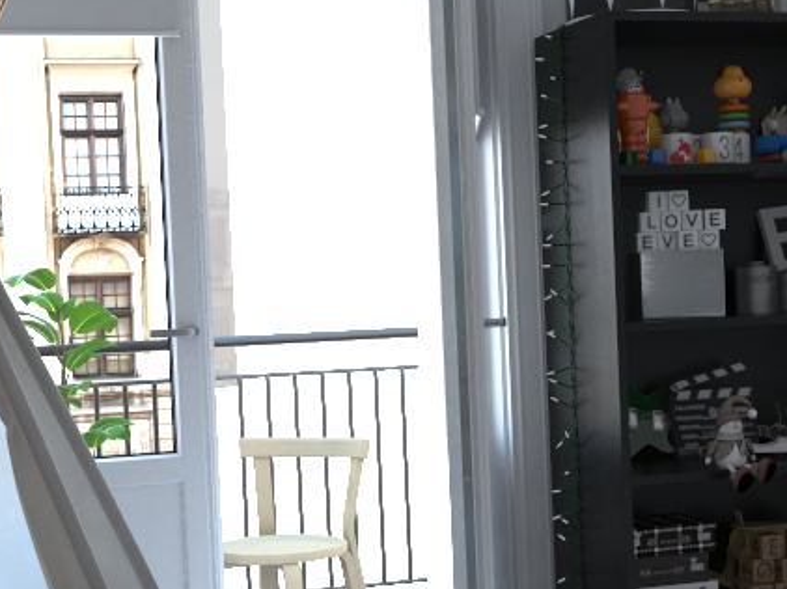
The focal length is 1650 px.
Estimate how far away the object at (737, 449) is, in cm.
329.1
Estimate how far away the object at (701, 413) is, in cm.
357.1
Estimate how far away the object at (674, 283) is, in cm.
336.7
